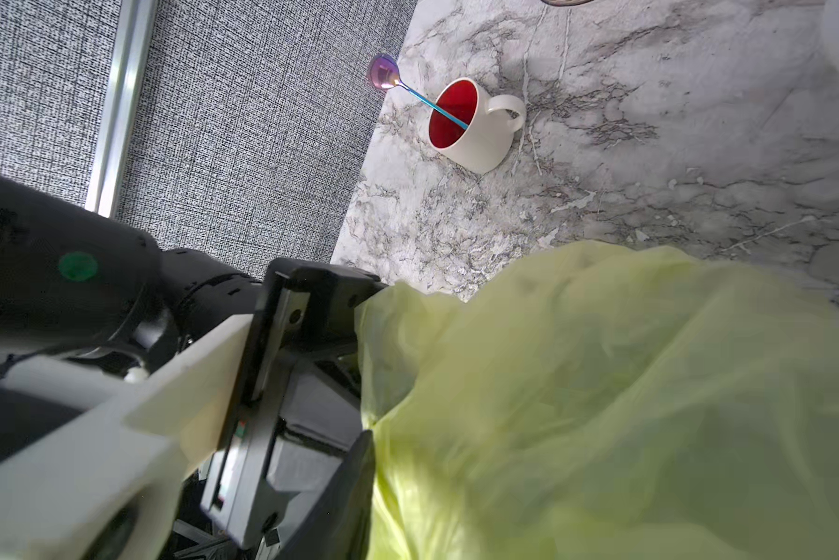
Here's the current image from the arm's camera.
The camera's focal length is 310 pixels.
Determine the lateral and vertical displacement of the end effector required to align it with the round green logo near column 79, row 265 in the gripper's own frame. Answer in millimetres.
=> 135 millimetres left, 36 millimetres up
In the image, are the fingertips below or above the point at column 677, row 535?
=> above
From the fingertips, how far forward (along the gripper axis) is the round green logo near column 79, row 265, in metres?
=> 0.042 metres
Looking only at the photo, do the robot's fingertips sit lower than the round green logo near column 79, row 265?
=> yes
